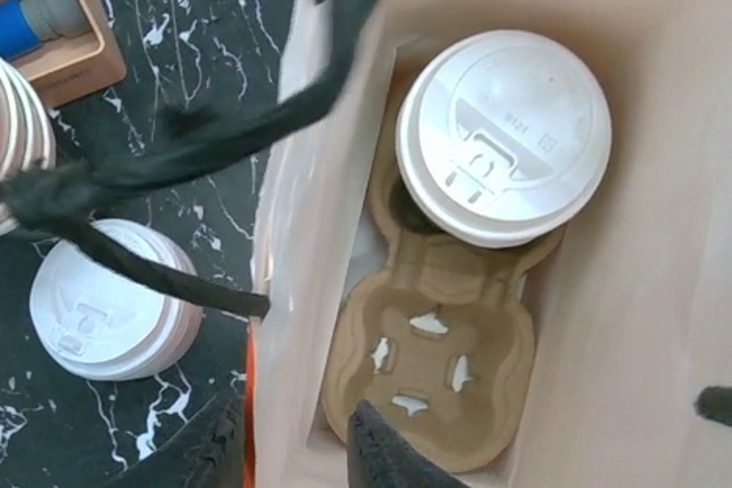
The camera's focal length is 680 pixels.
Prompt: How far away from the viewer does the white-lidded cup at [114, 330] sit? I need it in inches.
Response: 14.2 in

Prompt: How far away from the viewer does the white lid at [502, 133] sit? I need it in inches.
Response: 11.0 in

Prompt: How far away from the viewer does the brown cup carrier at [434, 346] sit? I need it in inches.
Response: 14.9 in

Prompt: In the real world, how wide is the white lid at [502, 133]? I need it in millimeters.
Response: 89 mm

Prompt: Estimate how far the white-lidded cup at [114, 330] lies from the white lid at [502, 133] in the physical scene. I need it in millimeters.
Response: 216 mm

